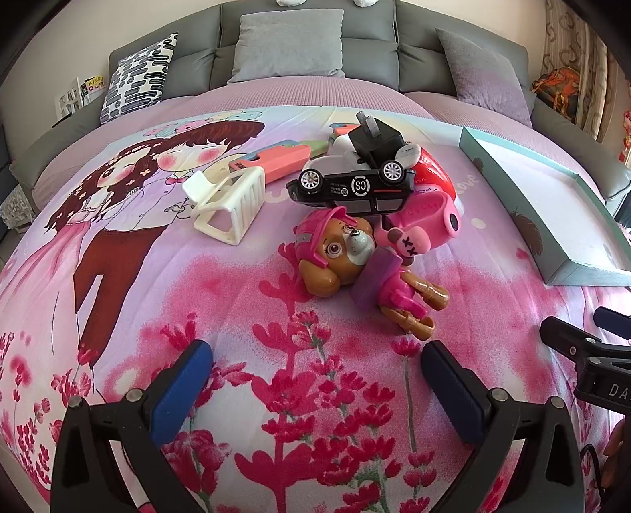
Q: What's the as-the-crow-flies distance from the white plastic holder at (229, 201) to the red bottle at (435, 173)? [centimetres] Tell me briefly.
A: 12.6 centimetres or so.
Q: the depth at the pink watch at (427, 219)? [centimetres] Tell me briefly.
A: Looks like 10.3 centimetres.
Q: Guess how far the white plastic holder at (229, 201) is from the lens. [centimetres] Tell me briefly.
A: About 13.0 centimetres.
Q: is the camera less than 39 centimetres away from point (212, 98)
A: nope
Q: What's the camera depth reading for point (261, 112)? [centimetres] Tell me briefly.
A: Looks like 34.0 centimetres.
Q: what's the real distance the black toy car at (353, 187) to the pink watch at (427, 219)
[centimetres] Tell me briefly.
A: About 4.2 centimetres apart.
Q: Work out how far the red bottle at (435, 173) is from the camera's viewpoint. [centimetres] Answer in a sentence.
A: That's 13.7 centimetres.
